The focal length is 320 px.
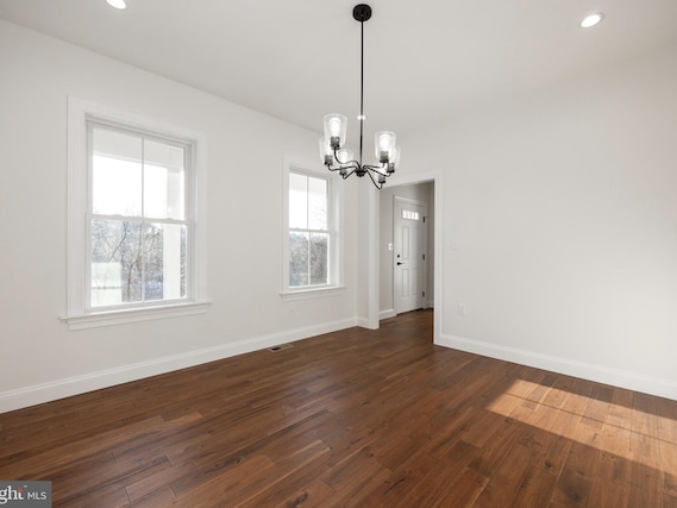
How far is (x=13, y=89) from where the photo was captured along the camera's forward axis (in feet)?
8.22

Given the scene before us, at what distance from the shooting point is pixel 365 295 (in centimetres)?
499

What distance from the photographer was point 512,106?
3.44 meters

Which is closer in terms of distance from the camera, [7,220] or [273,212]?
[7,220]

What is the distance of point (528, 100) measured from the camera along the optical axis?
332 centimetres

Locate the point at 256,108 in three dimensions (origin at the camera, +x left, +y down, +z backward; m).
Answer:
(0.97, -1.73, -3.84)

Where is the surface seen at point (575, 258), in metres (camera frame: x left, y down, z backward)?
(-2.31, 0.05, -3.02)

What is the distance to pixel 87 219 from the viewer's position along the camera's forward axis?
284 cm

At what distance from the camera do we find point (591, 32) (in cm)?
238

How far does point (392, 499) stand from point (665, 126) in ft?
11.5

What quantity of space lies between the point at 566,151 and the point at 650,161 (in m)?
0.64

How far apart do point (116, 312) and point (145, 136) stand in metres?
1.70

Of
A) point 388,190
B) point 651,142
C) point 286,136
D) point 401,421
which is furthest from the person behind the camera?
point 388,190

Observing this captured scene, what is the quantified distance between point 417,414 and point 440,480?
669mm

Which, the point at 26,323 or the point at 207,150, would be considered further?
the point at 207,150

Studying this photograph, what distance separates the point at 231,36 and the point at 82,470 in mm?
3074

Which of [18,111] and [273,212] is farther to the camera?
[273,212]

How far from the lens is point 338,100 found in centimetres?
359

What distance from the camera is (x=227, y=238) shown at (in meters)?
3.66

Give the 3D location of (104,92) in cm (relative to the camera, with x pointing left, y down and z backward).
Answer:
(205, -142, -288)

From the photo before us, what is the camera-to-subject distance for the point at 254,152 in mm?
3870

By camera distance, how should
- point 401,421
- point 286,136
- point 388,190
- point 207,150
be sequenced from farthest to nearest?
point 388,190 → point 286,136 → point 207,150 → point 401,421

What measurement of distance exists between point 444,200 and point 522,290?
1404 millimetres
